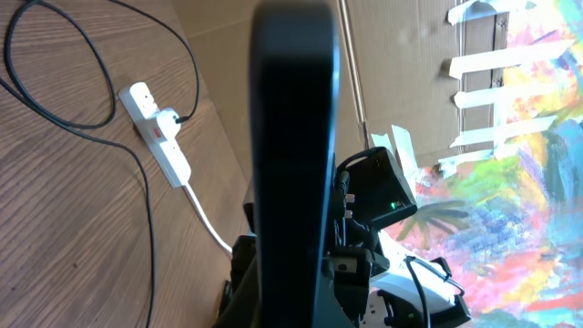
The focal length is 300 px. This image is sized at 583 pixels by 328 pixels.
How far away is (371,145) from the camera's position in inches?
38.96

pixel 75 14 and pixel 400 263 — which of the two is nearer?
pixel 400 263

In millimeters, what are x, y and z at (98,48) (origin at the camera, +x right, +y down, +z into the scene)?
(-312, -187, 473)

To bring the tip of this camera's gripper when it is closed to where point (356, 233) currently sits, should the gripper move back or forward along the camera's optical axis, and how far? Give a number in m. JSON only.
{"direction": "forward", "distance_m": 0.193}

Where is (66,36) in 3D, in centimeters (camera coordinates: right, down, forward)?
(-31.9, -18.1, 41.5)

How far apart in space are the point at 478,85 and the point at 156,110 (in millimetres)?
901

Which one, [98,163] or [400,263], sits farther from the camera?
[98,163]

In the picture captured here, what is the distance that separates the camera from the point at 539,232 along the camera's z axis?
3.908 feet

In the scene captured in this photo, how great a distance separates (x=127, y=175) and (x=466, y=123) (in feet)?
3.195

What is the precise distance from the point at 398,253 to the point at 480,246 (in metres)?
1.116

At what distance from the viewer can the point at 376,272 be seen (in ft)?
1.118

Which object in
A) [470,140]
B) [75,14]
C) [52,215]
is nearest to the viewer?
[52,215]

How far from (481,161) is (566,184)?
0.358 meters

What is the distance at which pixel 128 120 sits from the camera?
0.504m

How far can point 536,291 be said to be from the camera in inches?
53.75

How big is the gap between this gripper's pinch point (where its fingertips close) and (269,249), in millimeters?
43

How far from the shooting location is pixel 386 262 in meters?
0.340

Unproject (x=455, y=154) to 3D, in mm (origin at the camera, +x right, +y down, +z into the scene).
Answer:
(564, -35, 1014)

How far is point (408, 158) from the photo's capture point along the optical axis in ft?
3.340

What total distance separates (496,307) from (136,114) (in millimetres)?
1751

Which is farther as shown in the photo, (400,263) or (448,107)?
(448,107)

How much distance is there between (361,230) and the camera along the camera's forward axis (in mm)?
286

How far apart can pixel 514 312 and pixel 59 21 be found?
1.987 meters

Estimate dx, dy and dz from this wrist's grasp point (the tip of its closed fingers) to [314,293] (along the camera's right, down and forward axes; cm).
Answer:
(0.6, -0.6, -3.2)

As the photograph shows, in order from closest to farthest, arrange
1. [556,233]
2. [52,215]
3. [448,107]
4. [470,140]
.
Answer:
1. [52,215]
2. [448,107]
3. [470,140]
4. [556,233]

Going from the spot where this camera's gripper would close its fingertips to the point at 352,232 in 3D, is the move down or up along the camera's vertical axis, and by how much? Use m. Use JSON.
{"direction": "down", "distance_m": 0.033}

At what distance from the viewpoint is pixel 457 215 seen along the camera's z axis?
1151mm
